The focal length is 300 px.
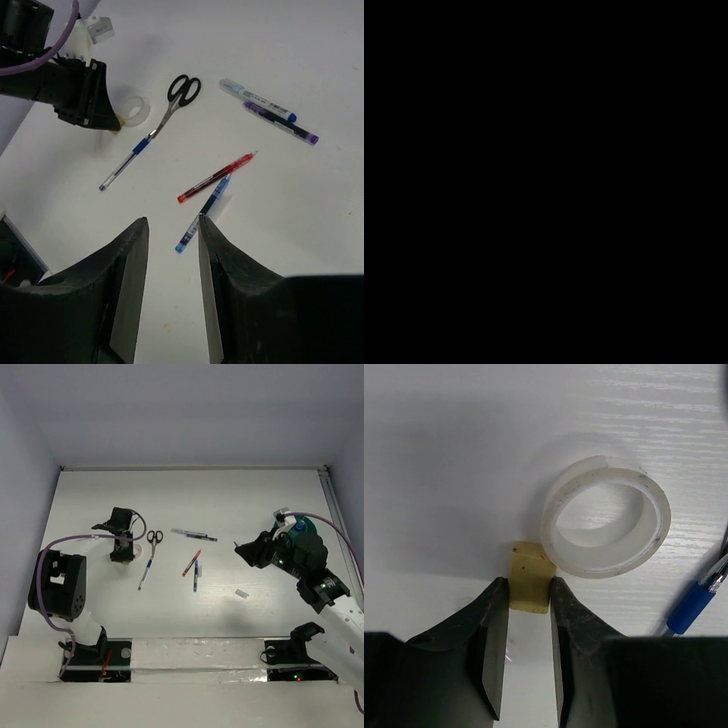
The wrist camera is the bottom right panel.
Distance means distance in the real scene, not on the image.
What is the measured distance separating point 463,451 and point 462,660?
9.1cm

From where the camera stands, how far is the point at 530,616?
0.165 m

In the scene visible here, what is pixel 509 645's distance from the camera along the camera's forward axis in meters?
0.176

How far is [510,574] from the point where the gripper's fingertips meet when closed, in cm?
1.4

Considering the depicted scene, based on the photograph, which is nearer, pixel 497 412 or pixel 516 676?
pixel 497 412

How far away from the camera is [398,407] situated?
0.382 feet

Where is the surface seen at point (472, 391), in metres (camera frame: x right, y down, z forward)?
(-0.028, -0.059, 0.114)

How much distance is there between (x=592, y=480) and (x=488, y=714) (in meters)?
0.088

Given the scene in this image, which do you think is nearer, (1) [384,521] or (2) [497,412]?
(2) [497,412]

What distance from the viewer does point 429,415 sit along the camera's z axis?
0.386ft

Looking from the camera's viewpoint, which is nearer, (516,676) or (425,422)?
(425,422)

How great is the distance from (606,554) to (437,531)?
0.081 meters

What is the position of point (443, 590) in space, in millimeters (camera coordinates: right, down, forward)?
(-55, 24, 158)

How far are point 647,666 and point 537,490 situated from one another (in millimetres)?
107

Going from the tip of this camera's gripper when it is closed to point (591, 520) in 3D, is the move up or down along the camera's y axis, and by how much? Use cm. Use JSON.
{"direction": "up", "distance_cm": 3.0}

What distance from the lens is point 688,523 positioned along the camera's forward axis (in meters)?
0.137

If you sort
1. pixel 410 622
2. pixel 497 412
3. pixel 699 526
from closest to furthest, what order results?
pixel 497 412 < pixel 699 526 < pixel 410 622

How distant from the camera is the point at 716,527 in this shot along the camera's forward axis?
0.450 ft

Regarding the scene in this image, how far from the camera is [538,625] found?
167 mm

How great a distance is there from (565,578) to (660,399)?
0.290 feet

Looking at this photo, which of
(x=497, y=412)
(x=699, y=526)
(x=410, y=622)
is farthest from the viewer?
(x=410, y=622)

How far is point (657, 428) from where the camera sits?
0.387ft

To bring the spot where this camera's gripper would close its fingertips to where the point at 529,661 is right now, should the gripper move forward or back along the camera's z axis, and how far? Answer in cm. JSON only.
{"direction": "forward", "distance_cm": 3.2}

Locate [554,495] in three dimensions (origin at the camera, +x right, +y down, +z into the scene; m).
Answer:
(0.003, -0.020, 0.120)

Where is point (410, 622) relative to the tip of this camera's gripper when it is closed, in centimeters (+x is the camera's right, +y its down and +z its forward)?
(-7.0, 2.6, 2.0)

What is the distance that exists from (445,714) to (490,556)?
0.092 metres

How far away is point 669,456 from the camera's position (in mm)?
123
